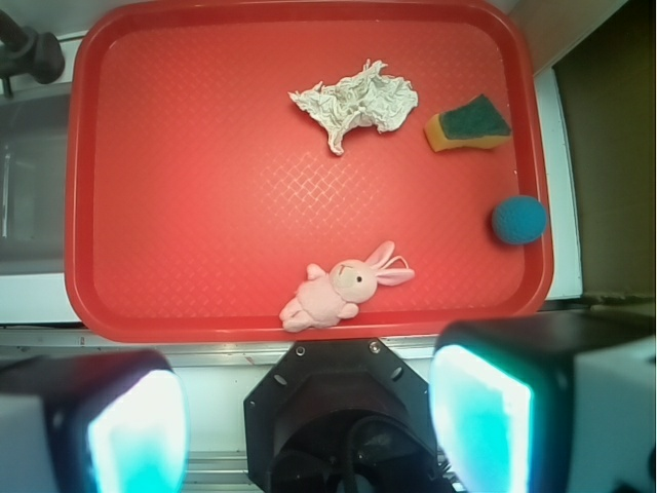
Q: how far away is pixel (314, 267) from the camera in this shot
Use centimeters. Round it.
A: About 26 cm.
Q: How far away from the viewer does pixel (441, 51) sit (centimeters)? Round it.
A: About 30 cm.
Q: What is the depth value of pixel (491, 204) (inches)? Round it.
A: About 11 in.
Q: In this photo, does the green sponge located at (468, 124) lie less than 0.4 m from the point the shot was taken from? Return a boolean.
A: True
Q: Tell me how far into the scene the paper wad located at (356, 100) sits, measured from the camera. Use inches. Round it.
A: About 11 in.
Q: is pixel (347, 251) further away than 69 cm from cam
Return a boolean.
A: False
